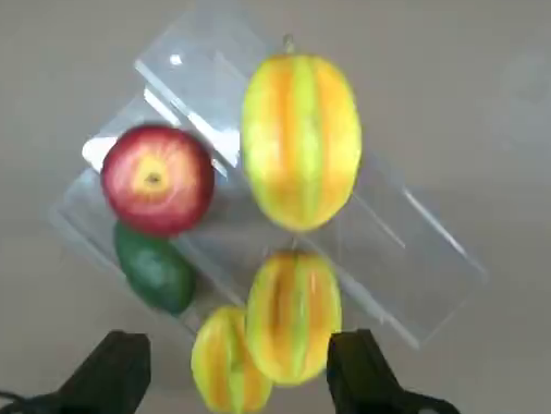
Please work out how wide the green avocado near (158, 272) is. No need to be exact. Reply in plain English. The physical width of the green avocado near (158, 272) comes out to 49 millimetres.
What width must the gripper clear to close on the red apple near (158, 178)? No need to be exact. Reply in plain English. To grasp the red apple near (158, 178), the gripper must open about 73 millimetres.
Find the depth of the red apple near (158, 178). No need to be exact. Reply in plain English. The z-distance from the camera to the red apple near (158, 178) is 276 millimetres.
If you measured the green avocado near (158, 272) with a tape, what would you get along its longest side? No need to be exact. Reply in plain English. Along its longest axis, the green avocado near (158, 272) measures 93 millimetres.
